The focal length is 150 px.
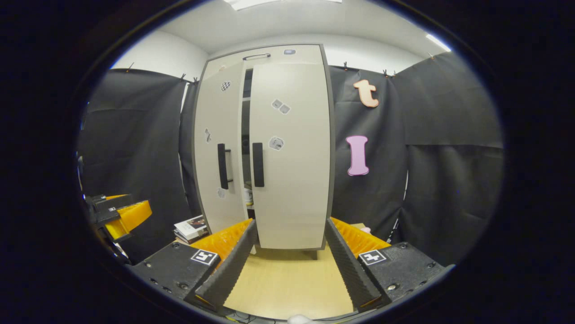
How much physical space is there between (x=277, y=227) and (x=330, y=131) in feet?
1.393

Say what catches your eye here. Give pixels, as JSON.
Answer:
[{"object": "wooden bench", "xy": [287, 283]}]

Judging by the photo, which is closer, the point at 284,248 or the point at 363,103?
the point at 284,248

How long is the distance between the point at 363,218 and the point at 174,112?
6.560ft

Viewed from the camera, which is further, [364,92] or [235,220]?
[364,92]

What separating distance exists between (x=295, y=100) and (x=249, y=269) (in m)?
0.778

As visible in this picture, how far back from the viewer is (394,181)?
88.2 cm

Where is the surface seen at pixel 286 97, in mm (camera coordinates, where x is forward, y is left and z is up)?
(408, 8, 242)

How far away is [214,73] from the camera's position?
1.328 ft

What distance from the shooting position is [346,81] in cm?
86.0

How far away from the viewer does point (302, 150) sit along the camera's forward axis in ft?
1.423

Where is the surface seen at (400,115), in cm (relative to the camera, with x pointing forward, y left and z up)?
(78.0, -85.0, 43.2)

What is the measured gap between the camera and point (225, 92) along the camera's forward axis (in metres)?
0.387

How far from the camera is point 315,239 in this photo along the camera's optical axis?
0.487 metres

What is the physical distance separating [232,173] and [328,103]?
389 millimetres

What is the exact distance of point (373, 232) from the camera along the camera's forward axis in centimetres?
98.2

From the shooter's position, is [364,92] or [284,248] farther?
[364,92]

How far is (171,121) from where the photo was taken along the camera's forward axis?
950 mm
